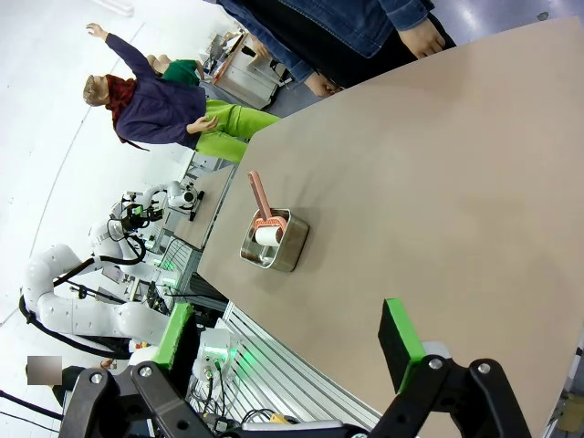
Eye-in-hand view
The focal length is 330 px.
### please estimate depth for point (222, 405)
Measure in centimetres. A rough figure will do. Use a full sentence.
The z-distance from the camera to point (222, 405) is 95 cm.

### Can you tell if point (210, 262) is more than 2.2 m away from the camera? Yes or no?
No

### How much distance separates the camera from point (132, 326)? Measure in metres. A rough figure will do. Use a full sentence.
The camera is separated from point (132, 326) by 0.86 m.

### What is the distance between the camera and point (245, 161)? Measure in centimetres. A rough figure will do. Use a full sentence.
Point (245, 161) sits 123 cm from the camera.

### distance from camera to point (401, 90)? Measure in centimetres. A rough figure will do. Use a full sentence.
Point (401, 90) sits 59 cm from the camera.

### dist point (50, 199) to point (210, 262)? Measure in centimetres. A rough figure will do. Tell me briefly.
Straight-line distance, point (50, 199) to point (210, 262): 377 cm.

